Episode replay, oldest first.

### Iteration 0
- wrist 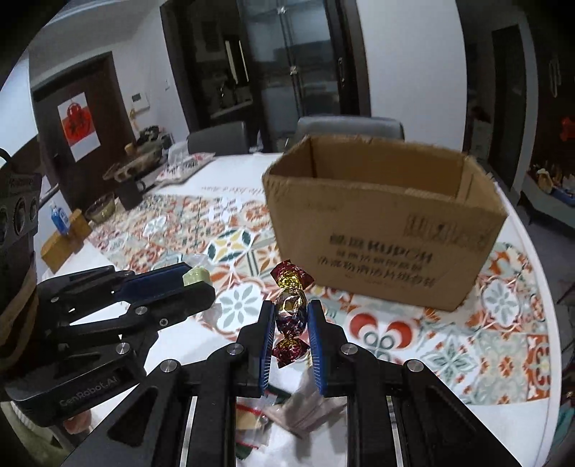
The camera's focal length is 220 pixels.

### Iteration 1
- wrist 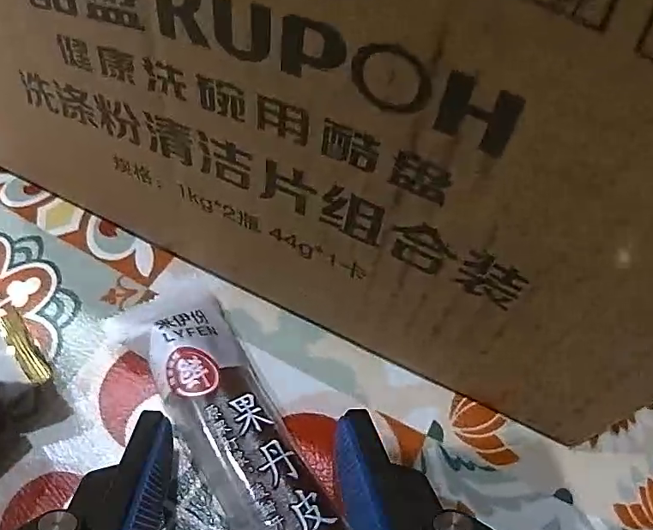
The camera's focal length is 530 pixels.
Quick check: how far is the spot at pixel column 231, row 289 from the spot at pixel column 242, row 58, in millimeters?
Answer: Looks like 84 mm.
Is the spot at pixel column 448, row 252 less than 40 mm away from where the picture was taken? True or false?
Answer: false
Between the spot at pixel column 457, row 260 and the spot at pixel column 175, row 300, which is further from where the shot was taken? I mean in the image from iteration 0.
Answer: Looks like the spot at pixel column 457, row 260.
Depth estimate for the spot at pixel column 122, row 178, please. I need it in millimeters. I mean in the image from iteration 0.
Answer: Around 624 mm.
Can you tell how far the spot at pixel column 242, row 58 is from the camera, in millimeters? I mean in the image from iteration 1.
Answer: Close to 88 mm.
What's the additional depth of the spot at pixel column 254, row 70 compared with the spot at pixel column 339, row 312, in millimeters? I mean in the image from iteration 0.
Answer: 977 mm, approximately.
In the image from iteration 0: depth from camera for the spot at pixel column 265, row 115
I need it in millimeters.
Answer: 1497 mm.
